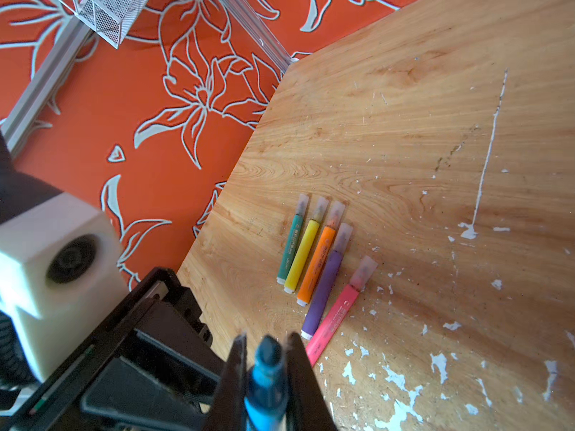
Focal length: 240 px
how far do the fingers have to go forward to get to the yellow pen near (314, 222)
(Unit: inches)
Roughly 9 inches ahead of the tips.

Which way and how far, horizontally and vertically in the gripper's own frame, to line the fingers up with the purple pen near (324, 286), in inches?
In the end effector's frame, pointing the fingers straight at the purple pen near (324, 286) calls for a shift of 3 inches to the right and 5 inches down.

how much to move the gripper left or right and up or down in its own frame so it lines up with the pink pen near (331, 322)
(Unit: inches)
The in-plane displacement from the gripper axis to the pink pen near (331, 322) amounts to 3 inches to the right and 5 inches down.

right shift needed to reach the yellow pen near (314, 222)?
Yes.

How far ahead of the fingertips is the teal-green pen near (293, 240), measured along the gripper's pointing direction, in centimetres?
The teal-green pen near (293, 240) is 24 centimetres ahead.

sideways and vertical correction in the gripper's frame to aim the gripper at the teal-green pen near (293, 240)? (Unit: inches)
It's 2 inches to the right and 4 inches down in the gripper's frame.

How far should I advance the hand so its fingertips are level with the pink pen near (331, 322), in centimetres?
Estimated 12 centimetres.

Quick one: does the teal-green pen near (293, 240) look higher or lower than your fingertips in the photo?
The teal-green pen near (293, 240) is higher in the photo.

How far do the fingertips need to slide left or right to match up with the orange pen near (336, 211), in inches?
Best guess: 4 inches to the right.

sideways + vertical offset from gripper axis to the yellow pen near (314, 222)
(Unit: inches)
Aligning the claw with the yellow pen near (314, 222) in the end effector's frame takes 3 inches to the right and 3 inches down.

